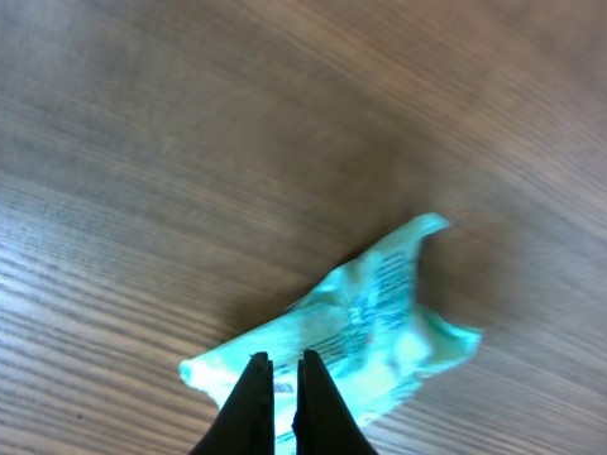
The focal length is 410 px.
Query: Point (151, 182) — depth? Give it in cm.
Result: That's 16.2 cm.
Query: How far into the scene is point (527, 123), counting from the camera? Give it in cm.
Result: Close to 18.9 cm.
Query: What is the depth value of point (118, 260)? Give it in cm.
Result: 16.9 cm or so.
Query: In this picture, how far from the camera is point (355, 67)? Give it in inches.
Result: I'd estimate 6.5 in.
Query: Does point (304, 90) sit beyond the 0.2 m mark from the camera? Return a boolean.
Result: False
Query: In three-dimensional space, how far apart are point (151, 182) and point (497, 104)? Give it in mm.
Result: About 152 mm apart.
